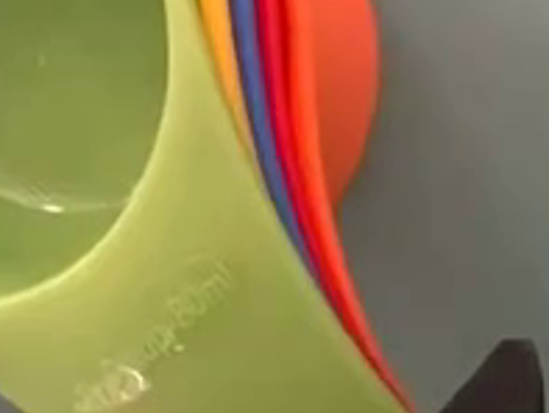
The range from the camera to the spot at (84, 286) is 108mm.
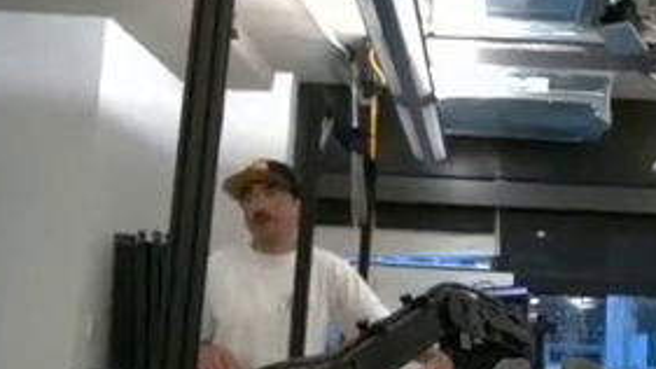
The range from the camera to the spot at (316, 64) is 4726mm.
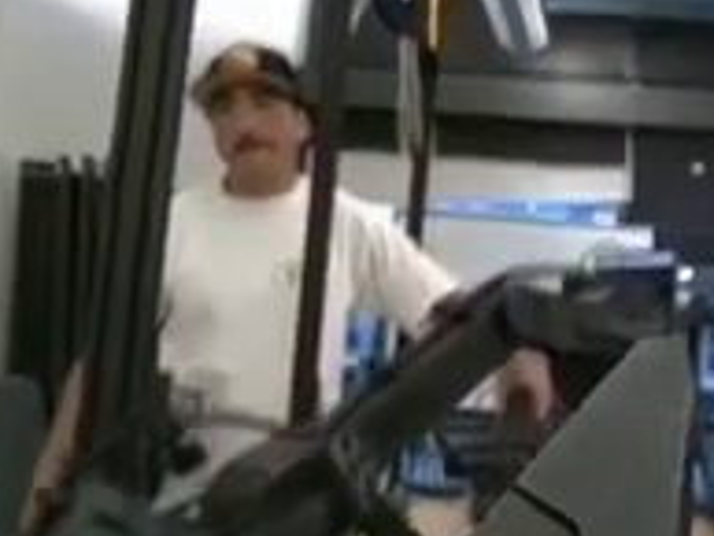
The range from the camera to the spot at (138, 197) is 857mm.
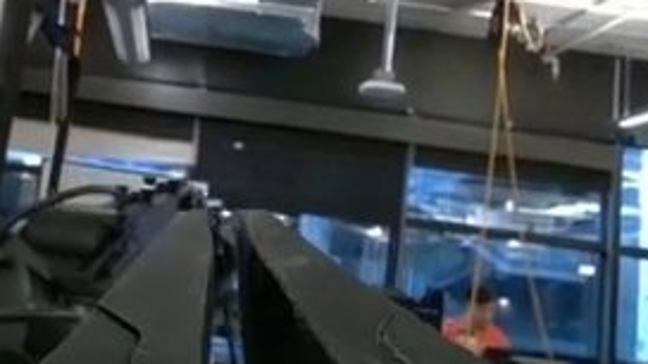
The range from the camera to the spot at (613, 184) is 5100mm.
